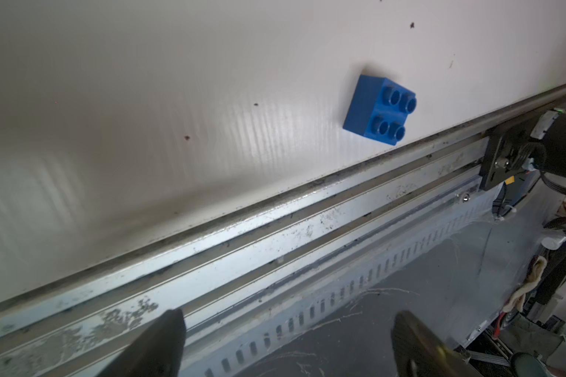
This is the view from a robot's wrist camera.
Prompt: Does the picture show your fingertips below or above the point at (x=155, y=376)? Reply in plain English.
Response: The fingertips appear above the point at (x=155, y=376) in the picture.

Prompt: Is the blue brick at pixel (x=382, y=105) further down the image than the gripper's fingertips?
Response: No.

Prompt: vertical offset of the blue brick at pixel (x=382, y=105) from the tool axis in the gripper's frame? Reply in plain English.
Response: The up/down move of the end effector in its own frame that lines it up with the blue brick at pixel (x=382, y=105) is 0.061 m up.

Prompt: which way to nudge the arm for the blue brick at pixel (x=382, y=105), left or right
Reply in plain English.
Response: To line up with the blue brick at pixel (x=382, y=105), the gripper must shift right.

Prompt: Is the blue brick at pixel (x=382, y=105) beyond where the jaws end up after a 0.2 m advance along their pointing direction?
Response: No.

